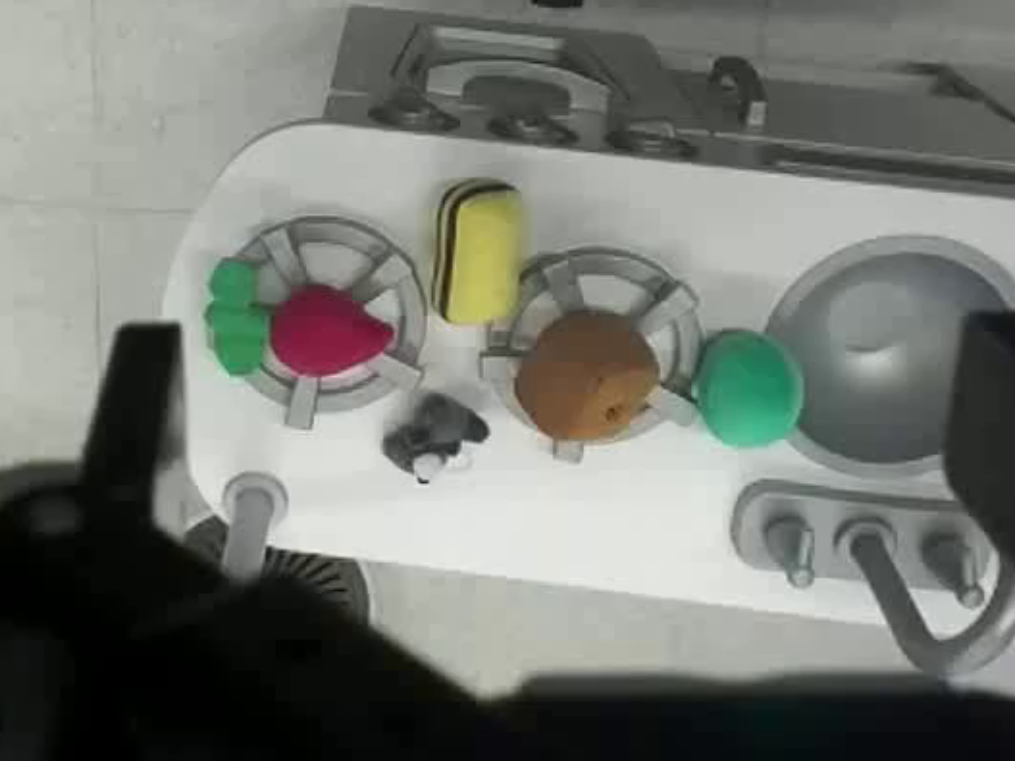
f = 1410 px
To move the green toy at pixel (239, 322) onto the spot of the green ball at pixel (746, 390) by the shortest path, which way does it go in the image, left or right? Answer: right
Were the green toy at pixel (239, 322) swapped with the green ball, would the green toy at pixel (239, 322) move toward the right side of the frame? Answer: yes
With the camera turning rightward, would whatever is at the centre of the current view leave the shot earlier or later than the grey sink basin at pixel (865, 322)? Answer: earlier
